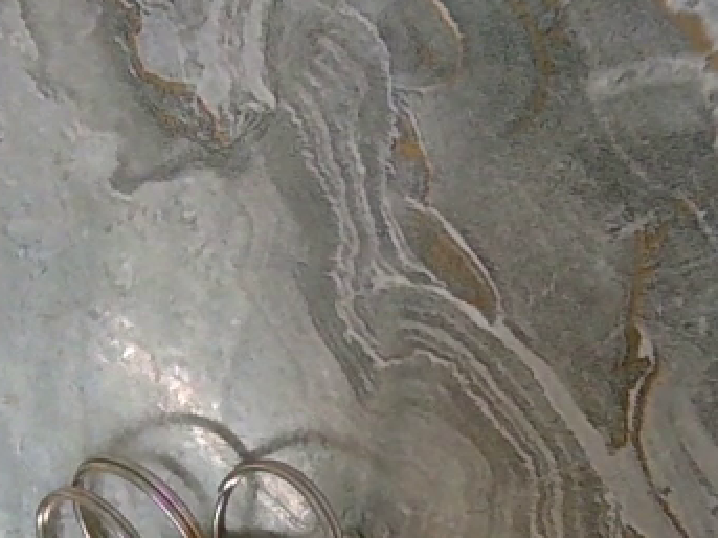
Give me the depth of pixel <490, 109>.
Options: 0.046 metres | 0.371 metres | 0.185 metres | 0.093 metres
0.093 metres
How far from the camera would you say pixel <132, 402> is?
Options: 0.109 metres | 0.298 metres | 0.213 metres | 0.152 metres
0.109 metres
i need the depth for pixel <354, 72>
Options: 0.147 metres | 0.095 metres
0.095 metres
